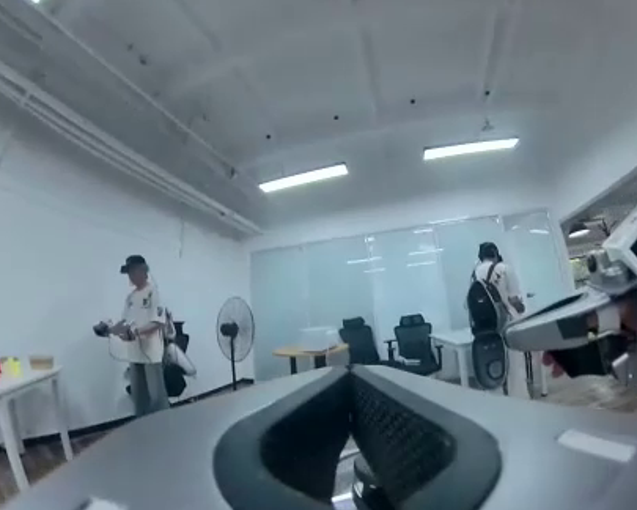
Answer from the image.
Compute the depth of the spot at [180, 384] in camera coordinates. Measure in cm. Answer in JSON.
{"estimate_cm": 240.9}

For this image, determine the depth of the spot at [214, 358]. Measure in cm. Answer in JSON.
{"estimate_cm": 363.0}

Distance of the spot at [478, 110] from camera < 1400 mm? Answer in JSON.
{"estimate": false}

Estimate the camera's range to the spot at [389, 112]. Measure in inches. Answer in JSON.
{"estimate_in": 120.8}

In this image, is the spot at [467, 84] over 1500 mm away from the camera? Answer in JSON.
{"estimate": true}

